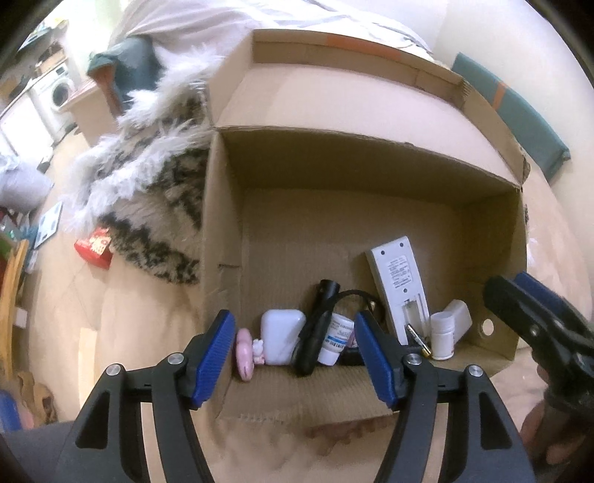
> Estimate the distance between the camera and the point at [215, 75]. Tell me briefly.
Close to 107 mm.
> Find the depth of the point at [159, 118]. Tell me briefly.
I'd say 180 mm.
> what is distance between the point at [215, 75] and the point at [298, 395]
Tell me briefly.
I'd say 230 mm.
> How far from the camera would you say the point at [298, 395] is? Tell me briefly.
It's roughly 148 mm from the lens.
